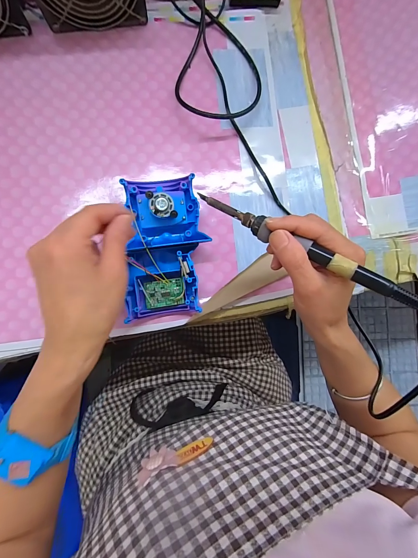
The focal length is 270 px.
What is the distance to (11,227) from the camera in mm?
315

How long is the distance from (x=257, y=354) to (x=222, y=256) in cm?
24.5

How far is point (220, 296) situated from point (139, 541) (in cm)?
21.5

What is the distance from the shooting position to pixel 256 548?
165 millimetres

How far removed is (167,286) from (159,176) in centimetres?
13.8

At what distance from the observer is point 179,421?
14.59 inches

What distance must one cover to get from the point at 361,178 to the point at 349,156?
35 mm

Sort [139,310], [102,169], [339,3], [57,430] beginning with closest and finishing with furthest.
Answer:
1. [57,430]
2. [139,310]
3. [102,169]
4. [339,3]

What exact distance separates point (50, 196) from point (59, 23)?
0.210 m

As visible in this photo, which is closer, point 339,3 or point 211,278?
point 211,278

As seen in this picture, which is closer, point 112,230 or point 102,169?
point 112,230

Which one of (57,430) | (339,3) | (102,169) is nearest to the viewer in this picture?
(57,430)

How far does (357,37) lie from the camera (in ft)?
1.202

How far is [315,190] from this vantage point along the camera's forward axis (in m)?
0.349

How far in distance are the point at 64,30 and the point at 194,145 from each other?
0.692 feet

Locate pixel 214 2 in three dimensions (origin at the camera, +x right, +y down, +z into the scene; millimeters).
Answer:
(8, -370, 353)

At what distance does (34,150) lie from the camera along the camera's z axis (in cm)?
32.4

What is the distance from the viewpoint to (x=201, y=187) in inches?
13.30

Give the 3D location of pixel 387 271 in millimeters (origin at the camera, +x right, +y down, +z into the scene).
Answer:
(246, -11, 359)

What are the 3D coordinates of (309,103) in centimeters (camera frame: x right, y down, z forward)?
(13.7, -23.9, 35.6)

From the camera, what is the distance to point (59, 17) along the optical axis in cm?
31.7

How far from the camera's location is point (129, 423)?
0.409 m
